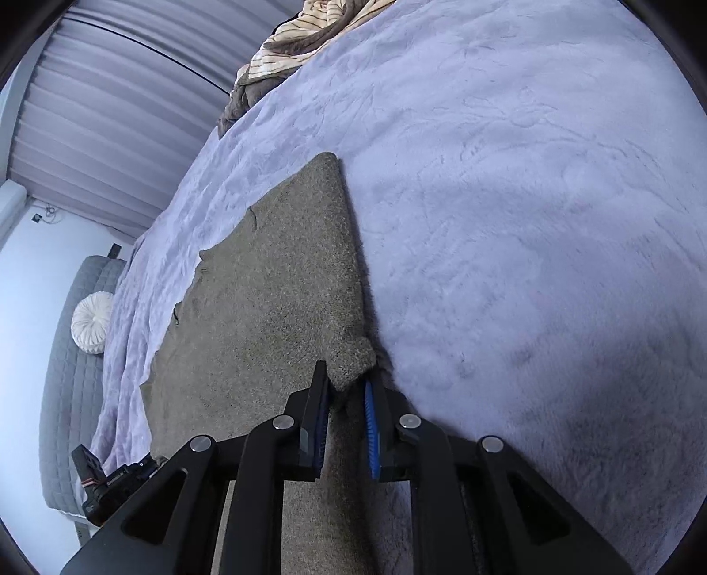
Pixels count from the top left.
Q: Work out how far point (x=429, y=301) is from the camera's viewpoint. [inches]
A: 4
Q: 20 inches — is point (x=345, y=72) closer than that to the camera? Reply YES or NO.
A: YES
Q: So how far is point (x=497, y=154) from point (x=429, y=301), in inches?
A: 3
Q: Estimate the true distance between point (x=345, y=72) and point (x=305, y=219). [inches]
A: 7
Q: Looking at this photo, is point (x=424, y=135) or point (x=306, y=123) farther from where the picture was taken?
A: point (x=306, y=123)
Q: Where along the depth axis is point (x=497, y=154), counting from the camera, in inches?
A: 3
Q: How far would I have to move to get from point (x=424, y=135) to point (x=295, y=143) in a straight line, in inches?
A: 6
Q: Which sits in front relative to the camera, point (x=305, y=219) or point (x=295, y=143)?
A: point (x=305, y=219)
